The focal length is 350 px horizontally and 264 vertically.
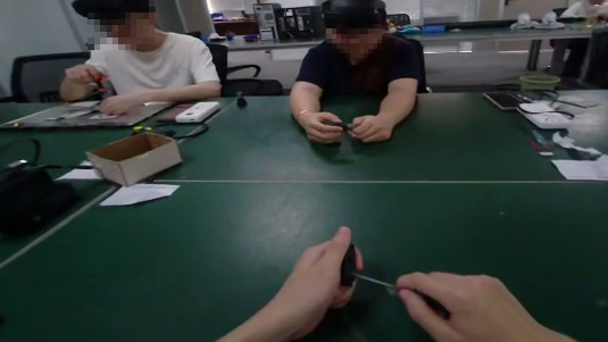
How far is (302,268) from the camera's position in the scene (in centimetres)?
37.9

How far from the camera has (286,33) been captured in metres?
3.002

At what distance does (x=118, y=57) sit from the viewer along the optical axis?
140.8 centimetres

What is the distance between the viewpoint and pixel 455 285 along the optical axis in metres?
0.334

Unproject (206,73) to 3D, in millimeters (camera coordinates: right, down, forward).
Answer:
(-363, -489, 1302)

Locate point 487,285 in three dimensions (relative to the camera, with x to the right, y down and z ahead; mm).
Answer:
(166, 133, 332)

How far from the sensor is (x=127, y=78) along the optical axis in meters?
1.452

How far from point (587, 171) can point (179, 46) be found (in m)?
1.374

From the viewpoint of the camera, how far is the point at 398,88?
955mm

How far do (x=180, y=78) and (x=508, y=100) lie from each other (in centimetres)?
117.9

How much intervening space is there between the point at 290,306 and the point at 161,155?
499 millimetres

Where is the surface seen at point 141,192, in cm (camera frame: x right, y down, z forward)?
(-28.4, 4.2, 68.9)

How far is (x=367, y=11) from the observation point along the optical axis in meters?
0.841

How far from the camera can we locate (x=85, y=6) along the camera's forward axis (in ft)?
3.734

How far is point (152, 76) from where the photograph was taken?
4.641 ft
